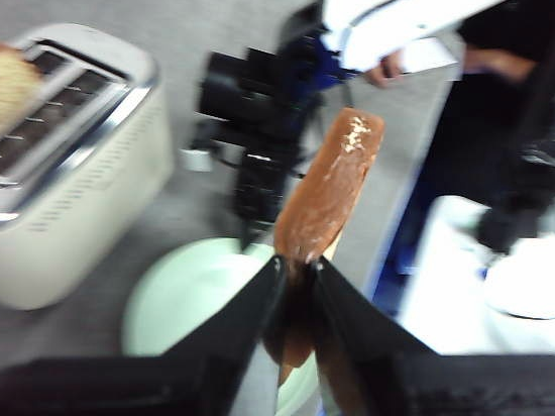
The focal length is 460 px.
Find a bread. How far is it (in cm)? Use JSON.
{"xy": [331, 185], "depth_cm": 13.2}
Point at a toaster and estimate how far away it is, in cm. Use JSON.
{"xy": [70, 194], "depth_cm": 40.7}
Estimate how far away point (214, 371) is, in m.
0.06
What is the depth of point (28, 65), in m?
0.44
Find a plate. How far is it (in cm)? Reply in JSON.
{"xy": [191, 296], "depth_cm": 49.9}
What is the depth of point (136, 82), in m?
0.46
